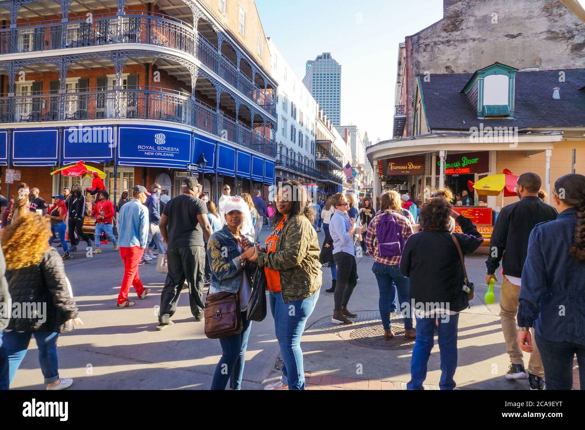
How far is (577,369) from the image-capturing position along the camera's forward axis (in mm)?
3998

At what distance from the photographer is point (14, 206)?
554cm

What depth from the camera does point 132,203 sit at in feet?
19.5

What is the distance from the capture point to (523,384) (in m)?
3.52

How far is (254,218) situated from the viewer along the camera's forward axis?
798cm

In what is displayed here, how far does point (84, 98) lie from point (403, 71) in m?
21.6

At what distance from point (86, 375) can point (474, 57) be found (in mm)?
23942

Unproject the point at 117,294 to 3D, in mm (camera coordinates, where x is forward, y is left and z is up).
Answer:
(6609, 3186, -1452)

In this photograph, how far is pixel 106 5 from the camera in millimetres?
18266

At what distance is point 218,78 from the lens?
2066 cm

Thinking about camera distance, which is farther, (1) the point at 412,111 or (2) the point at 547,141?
(1) the point at 412,111

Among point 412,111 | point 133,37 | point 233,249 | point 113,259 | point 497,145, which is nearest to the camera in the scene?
point 233,249

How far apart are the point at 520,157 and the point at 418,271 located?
13705 mm

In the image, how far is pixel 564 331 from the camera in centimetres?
231

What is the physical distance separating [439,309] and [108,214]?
10064 millimetres

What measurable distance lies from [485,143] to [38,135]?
1955 cm

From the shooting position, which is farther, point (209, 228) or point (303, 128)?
point (303, 128)

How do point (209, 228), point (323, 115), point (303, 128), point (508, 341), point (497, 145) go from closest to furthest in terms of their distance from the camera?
point (508, 341) → point (209, 228) → point (497, 145) → point (303, 128) → point (323, 115)

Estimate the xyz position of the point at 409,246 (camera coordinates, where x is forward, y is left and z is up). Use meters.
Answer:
(3.29, -1.06, -0.29)

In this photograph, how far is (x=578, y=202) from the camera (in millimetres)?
2389

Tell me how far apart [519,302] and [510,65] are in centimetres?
2338

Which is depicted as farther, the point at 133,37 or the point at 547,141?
the point at 133,37

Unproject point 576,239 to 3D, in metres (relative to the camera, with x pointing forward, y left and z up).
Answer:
(2.31, -1.80, -0.16)
